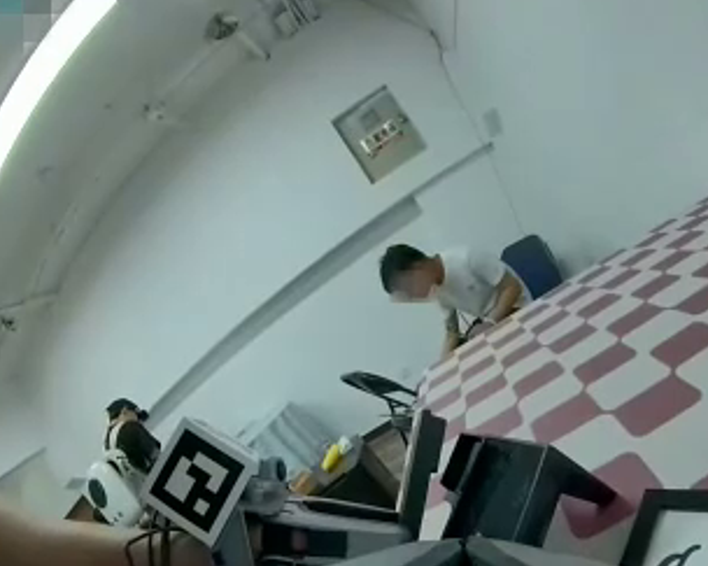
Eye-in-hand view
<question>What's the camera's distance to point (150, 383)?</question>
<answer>3388 mm, roughly.</answer>
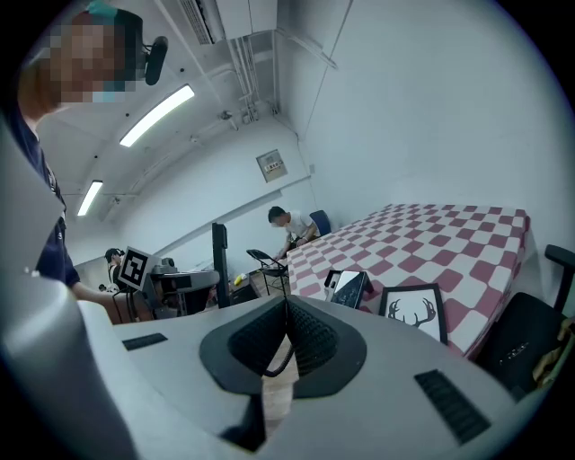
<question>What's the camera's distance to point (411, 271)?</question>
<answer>327 mm, roughly.</answer>
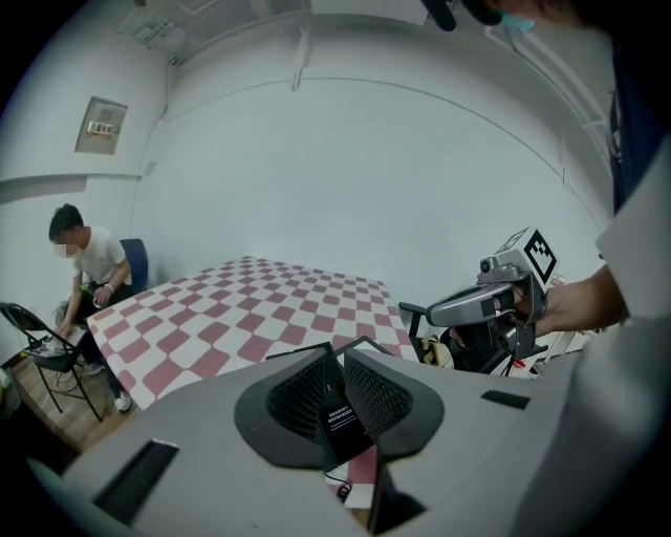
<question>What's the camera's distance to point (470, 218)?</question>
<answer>827 mm, roughly.</answer>
